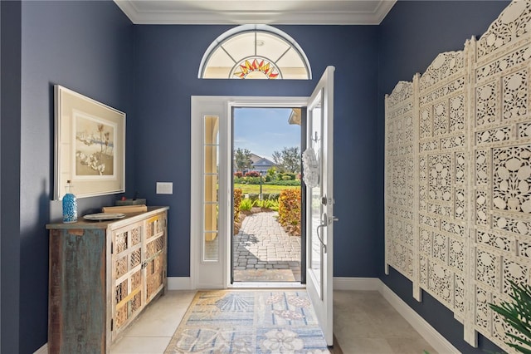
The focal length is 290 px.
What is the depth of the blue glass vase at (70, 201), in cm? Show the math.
Edges: (69, 180), (70, 222)
Real size ≈ 29.0 cm
Apparent size = √((70 − 69)² + (222 − 180)²) = 42 px
Distance = focal length × real size ÷ apparent size = 290 × 29.0 ÷ 42 = 200.2 cm
